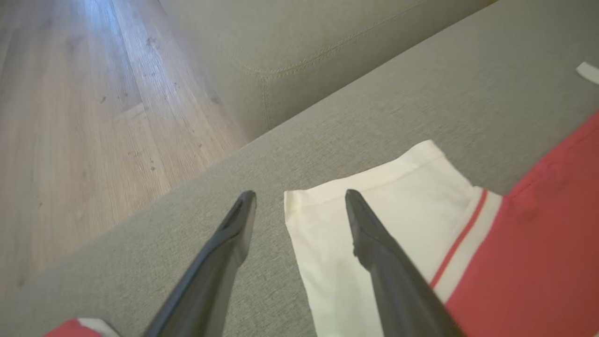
Find the distance between the spot at pixel column 487, row 158 and the camera. Answer in centimetres. No need to be exact. Don't use digits.
Nineteen centimetres.
Can you estimate how far the spot at pixel column 186, row 241 is from the spot at pixel column 487, row 158, in centimetres? No need to be exact. Don't use digits.
Twenty-seven centimetres.
Let me know the depth of the spot at pixel column 548, row 278. Answer in centimetres. No need to be exact. Don't use digits.
Fourteen centimetres.
Distance, the spot at pixel column 185, row 83 to the spot at pixel column 548, row 278, in centimetres? No need to be exact. Don't use digits.
One hundred four centimetres.
The spot at pixel column 296, row 165 — depth, in centimetres? No need to be exact. Don't use digits.
Twenty-two centimetres.
In this image, is the spot at pixel column 185, row 83 over 50 centimetres away from the camera? Answer yes or no.
Yes.
Which is the more distant of the spot at pixel column 136, row 306 and the spot at pixel column 399, row 110?
The spot at pixel column 399, row 110.
